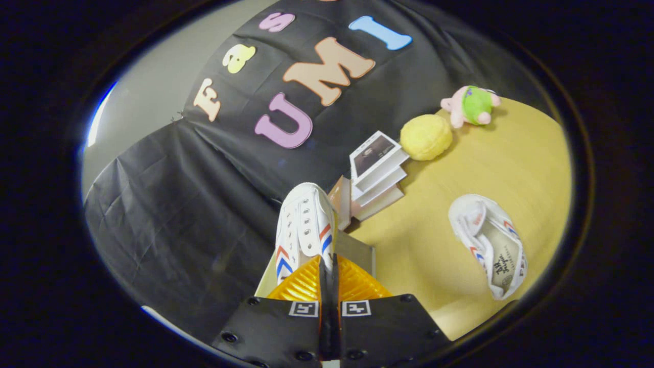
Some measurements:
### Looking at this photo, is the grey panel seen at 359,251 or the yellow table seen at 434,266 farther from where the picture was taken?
grey panel

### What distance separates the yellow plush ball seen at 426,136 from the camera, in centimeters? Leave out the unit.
37

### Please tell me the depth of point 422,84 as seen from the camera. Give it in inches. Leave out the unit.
21

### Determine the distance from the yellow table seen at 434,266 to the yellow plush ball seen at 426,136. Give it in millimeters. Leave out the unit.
352

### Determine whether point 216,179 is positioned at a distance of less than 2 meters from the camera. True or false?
True.

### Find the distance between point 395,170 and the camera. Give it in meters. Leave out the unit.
0.40

